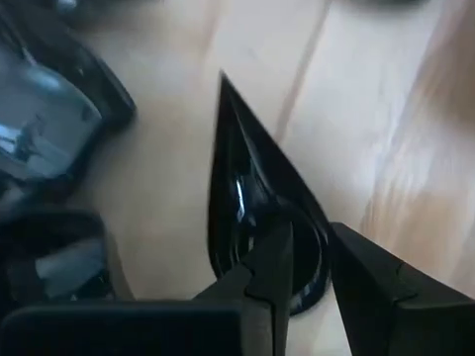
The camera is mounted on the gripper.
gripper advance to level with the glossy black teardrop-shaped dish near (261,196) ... 1.7 centimetres
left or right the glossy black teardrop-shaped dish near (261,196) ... left
